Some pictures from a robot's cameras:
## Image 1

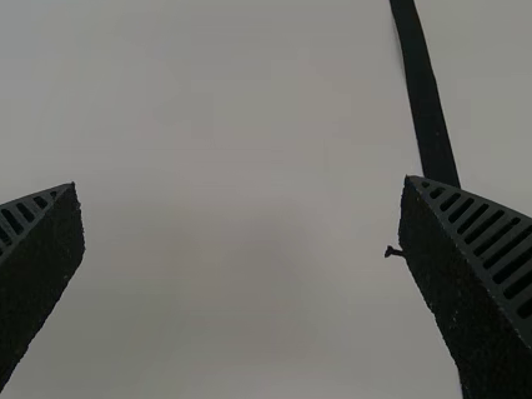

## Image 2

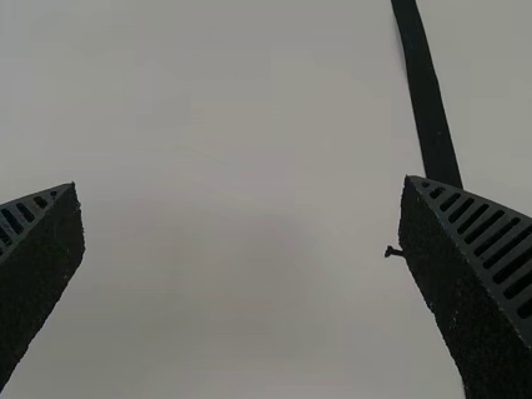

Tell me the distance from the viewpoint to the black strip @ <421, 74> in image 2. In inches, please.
16.2
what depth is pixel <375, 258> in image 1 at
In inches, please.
12.1
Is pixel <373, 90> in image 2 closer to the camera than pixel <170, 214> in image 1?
No
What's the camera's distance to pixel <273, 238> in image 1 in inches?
12.5
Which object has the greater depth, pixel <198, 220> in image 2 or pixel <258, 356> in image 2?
pixel <198, 220> in image 2
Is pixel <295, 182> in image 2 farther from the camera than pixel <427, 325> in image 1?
Yes
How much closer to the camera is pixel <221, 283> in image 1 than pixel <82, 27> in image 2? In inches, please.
6.3
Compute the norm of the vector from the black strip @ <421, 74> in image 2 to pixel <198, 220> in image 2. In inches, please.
9.0
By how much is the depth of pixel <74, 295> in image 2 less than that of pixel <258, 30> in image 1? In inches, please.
6.1
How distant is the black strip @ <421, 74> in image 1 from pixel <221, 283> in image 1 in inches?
9.8
